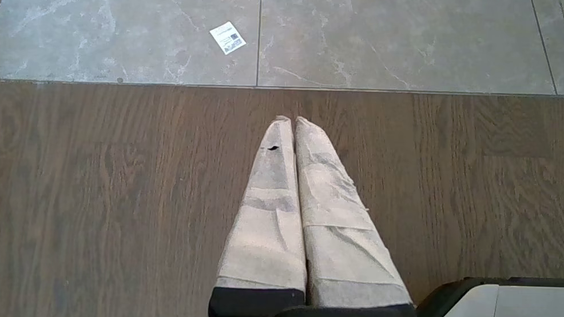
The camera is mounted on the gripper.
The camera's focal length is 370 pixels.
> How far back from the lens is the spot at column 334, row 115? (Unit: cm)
77.0
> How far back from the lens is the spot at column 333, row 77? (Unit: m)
0.798
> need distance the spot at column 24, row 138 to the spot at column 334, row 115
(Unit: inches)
24.9
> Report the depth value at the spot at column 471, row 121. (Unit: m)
0.779
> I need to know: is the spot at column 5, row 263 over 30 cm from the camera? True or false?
true
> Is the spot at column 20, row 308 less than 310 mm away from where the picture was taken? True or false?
false
